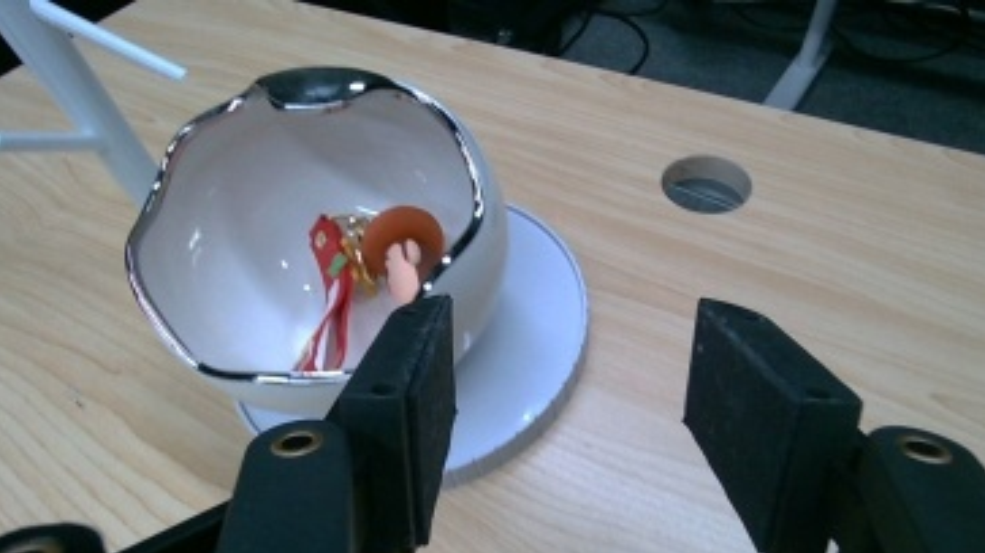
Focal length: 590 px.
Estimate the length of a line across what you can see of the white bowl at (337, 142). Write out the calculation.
Actual size: about 12.8 cm
Edges: (141, 310), (486, 165)
Size in the image = sqrt((486 - 141)^2 + (310 - 165)^2) = 374 px
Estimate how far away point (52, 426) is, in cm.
27.2
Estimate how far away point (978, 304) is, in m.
0.271
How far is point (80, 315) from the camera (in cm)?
31.2
